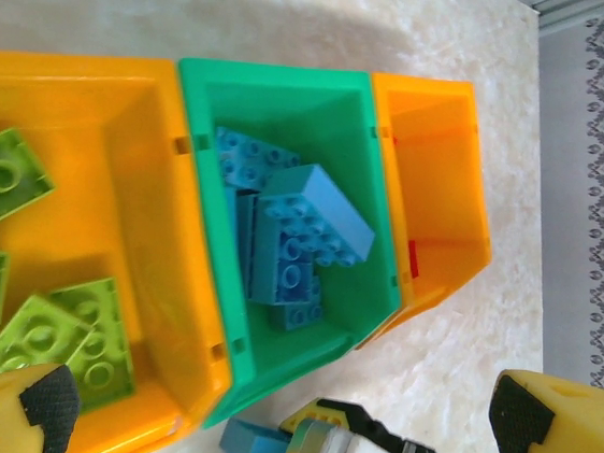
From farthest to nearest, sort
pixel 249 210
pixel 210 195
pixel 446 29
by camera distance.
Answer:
pixel 446 29 → pixel 249 210 → pixel 210 195

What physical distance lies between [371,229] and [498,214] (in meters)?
0.34

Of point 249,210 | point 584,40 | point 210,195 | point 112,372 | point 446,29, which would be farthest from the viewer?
point 584,40

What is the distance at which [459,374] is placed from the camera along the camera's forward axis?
18.02 inches

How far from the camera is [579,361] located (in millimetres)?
623

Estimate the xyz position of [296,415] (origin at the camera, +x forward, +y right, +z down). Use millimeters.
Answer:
(274, -4, 124)

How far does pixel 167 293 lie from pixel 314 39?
23.2 centimetres

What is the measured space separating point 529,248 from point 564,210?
0.12 m

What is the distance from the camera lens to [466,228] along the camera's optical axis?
0.34 meters

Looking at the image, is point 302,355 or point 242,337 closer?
point 242,337

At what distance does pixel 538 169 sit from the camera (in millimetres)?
603

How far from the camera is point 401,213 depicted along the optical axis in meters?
0.26

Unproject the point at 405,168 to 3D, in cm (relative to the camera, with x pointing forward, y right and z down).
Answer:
(36.5, 8.8, -4.9)

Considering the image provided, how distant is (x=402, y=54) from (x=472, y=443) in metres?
0.42

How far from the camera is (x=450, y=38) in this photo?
457 mm

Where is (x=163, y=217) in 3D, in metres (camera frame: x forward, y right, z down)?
(0.181, -0.060, -0.004)

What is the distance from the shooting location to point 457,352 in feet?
1.49

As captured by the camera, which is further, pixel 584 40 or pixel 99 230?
pixel 584 40

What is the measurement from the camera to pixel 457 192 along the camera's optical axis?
13.29 inches

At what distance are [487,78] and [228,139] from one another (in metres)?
0.39

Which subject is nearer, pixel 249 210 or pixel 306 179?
pixel 306 179

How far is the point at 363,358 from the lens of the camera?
0.36m

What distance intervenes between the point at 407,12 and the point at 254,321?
322mm
